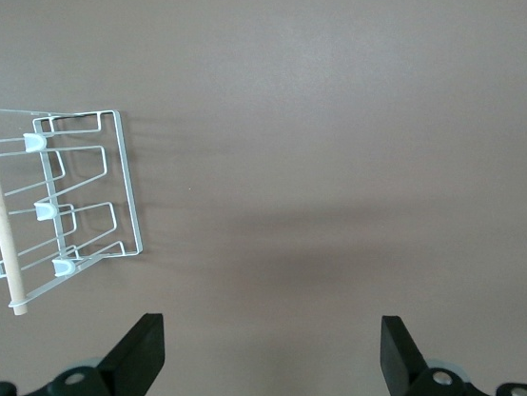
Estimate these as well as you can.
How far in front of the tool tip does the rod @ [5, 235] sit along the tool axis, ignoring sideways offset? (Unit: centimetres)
25.1 centimetres ahead.
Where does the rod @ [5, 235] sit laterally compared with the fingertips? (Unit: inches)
Roughly 12.7 inches left for the rod @ [5, 235].
